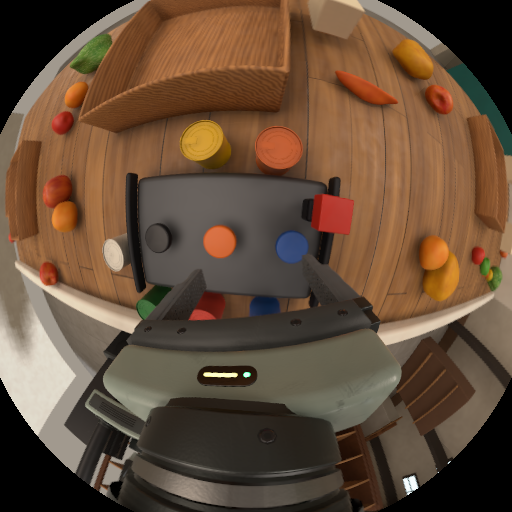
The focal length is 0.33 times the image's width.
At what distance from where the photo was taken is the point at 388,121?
259 mm

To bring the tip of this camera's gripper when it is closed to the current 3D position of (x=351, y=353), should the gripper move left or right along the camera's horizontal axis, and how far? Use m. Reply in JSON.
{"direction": "right", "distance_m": 0.034}

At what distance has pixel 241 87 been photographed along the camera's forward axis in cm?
18.8

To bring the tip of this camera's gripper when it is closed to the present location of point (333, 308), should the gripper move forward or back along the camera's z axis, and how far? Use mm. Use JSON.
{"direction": "back", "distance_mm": 117}

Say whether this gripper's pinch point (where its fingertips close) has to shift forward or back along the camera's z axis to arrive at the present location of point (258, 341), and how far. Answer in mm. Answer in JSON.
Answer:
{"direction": "back", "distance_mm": 127}

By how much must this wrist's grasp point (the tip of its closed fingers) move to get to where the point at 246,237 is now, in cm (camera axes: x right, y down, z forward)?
(-1.4, -5.3, 14.0)

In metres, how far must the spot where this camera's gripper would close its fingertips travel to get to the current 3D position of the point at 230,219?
0.162

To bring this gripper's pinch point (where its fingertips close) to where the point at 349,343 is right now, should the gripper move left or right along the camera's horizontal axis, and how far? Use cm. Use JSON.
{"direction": "right", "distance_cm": 3.5}

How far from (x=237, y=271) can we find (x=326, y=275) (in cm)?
24.5

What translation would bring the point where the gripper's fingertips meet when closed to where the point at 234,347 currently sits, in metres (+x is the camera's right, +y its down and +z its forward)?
(-0.004, 0.016, -0.129)

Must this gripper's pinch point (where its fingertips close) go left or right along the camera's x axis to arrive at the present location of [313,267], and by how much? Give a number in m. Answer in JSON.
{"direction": "right", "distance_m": 0.054}

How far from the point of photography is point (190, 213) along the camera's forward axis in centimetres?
31.0

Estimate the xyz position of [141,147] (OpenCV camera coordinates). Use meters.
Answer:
(-0.286, -0.271, 0.298)

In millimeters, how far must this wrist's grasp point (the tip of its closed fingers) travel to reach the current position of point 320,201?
128

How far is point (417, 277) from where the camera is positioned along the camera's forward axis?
1.317 ft

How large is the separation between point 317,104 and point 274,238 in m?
0.340

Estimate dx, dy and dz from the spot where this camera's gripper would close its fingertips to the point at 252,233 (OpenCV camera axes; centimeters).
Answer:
(-0.3, -6.0, 13.7)

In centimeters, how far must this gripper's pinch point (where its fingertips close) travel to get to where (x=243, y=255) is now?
15.4

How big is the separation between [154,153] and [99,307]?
1.696ft

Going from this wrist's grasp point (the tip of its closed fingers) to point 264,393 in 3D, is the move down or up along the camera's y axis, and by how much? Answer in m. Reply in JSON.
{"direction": "down", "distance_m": 0.019}
